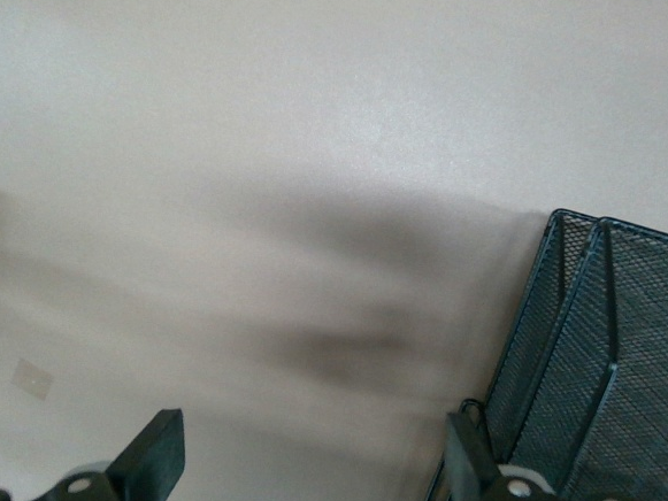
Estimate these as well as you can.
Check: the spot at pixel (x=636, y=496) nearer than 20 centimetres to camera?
no
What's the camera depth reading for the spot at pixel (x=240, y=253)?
I'd estimate 29.9 centimetres.
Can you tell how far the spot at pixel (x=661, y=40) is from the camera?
Depth: 24.5 centimetres.
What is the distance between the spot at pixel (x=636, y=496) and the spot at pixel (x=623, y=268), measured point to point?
Estimated: 15.7 centimetres.
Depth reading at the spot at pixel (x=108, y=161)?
30.2 centimetres, roughly.
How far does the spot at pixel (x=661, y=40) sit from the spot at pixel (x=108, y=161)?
34.5 centimetres
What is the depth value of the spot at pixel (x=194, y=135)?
It's about 29.0 centimetres away.
